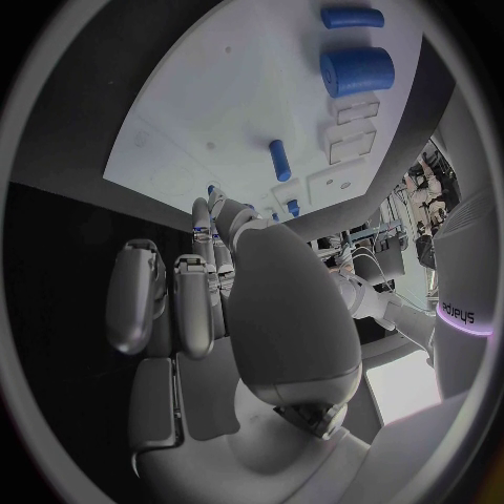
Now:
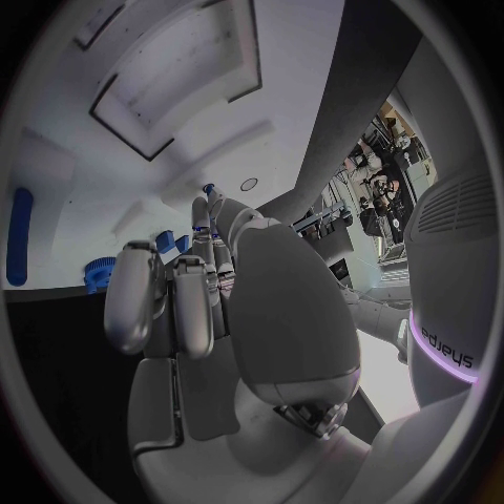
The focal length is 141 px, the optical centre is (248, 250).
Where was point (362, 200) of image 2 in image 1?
[420, 224]
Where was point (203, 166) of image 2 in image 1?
[333, 170]
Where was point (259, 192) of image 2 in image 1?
[345, 192]
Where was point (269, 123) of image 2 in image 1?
[363, 157]
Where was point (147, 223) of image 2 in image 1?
[291, 190]
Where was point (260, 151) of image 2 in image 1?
[355, 169]
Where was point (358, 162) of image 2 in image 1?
[419, 182]
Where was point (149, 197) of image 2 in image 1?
[303, 176]
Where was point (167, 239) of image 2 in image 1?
[295, 204]
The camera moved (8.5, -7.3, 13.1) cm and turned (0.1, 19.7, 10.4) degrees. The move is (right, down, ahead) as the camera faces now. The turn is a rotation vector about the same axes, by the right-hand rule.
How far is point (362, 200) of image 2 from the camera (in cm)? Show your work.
Same point in image 1: (420, 224)
Lens distortion: too large to triangulate
Depth by eye ≈ 223.5 cm
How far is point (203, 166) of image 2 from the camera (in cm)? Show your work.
Same point in image 1: (333, 170)
Lens distortion: too large to triangulate
Depth by eye ≈ 10.5 cm
